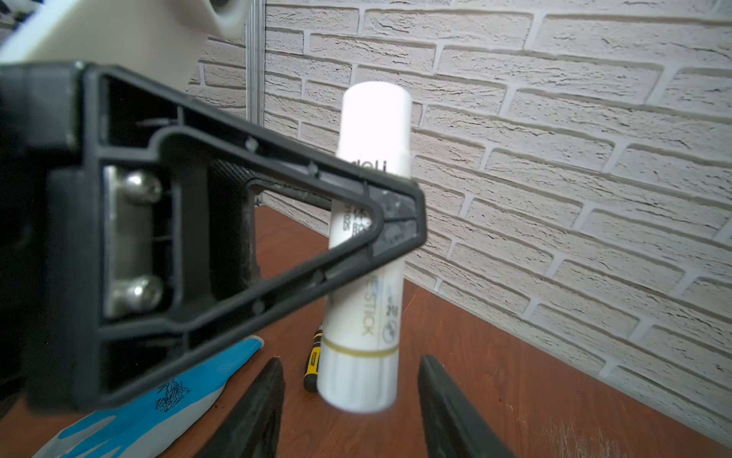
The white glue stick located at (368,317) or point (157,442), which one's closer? The white glue stick located at (368,317) is in front.
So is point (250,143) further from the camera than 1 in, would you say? yes
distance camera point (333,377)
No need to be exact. 0.07 m.
